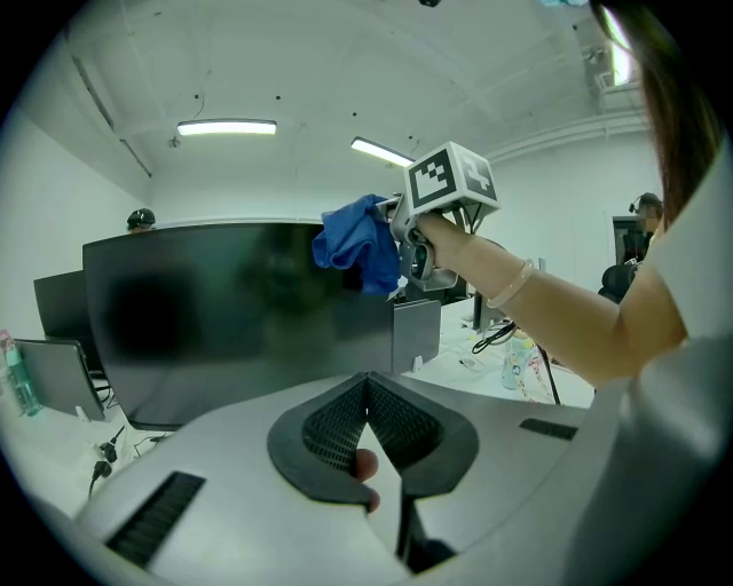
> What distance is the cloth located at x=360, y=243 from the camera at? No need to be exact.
~25 cm.
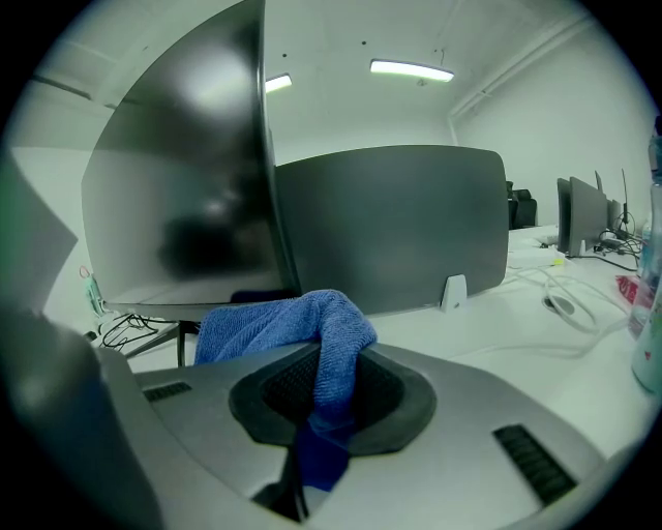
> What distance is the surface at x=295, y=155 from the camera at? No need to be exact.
~248 cm.
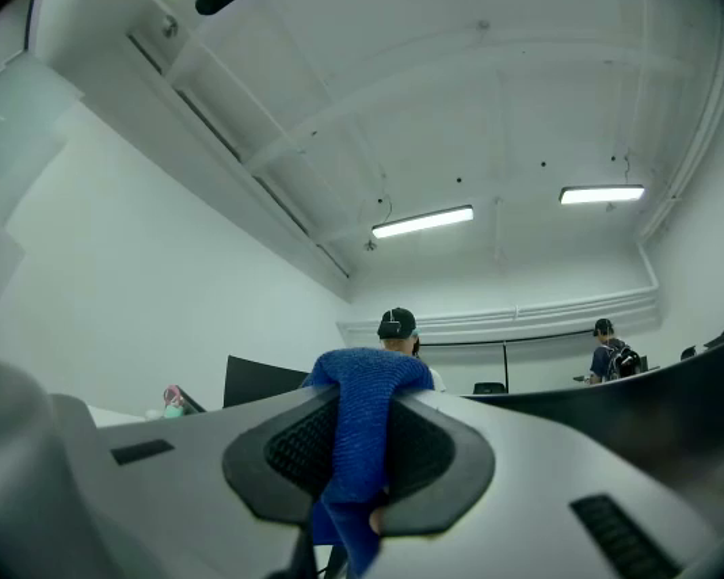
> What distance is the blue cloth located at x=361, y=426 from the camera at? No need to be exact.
~8 cm.
